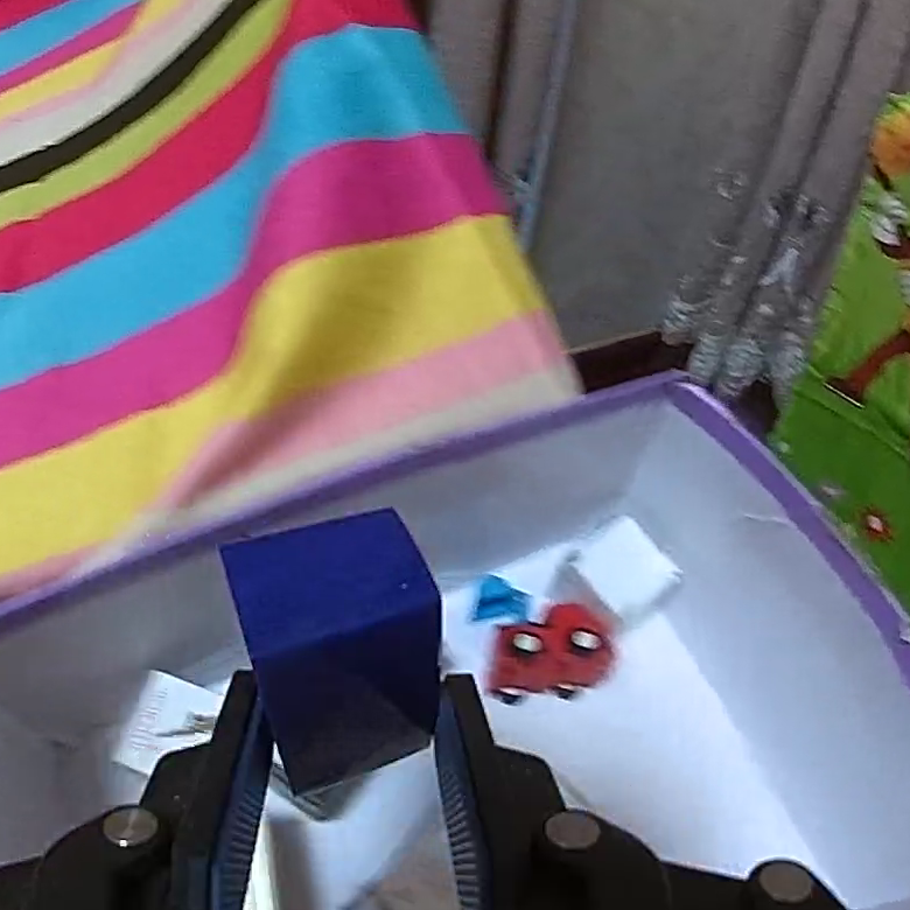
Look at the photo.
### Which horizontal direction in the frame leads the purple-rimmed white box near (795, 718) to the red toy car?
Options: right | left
left

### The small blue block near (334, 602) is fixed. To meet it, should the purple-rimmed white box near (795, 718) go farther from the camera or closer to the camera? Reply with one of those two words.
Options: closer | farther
closer

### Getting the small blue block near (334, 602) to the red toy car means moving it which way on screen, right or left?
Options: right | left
right

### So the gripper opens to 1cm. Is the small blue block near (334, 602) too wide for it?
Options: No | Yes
Yes

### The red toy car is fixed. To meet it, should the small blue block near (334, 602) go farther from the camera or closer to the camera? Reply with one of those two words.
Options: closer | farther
farther

